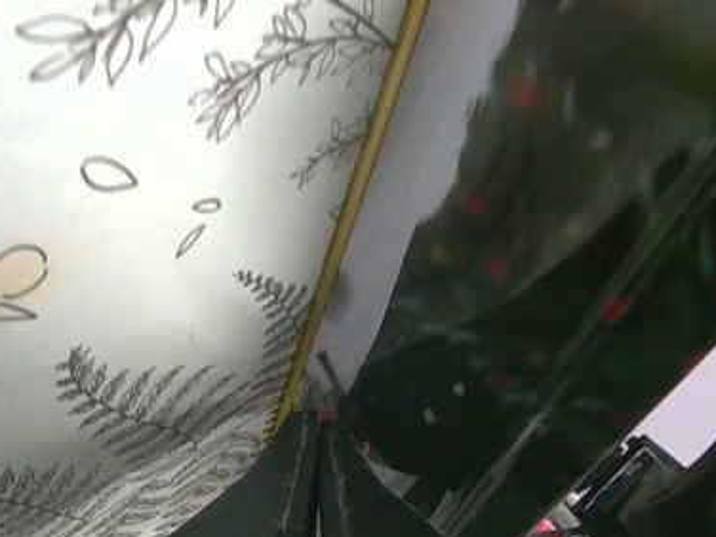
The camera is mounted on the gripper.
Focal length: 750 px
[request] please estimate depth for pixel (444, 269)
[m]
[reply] 0.117 meters
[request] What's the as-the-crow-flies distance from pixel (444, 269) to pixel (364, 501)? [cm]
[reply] 3.9 centimeters
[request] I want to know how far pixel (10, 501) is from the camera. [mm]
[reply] 105 millimeters
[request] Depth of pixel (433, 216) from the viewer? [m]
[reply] 0.115 meters
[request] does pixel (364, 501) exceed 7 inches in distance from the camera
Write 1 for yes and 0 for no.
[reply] 0
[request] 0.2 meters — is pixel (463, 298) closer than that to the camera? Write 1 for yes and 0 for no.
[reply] 1
